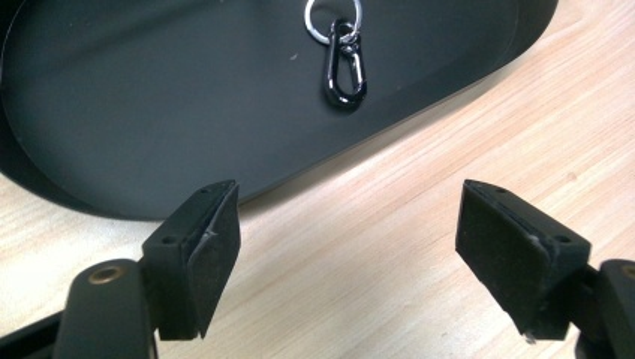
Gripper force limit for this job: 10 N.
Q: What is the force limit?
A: The gripper force limit is 10 N.
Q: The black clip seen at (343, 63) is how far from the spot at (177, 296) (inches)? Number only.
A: 5.8
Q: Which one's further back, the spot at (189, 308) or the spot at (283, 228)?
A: spot at (283, 228)
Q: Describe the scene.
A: A black tray with rounded ends sits on a light wood-grain surface, with a black carabiner clip attached to a silver ring inside it. Two black gripper fingers reach in from the lower left and lower right, with nothing between them but the bare surface.
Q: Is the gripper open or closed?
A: The gripper is open, with a wide gap between its two fingers.
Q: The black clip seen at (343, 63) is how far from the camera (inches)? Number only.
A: 7.0
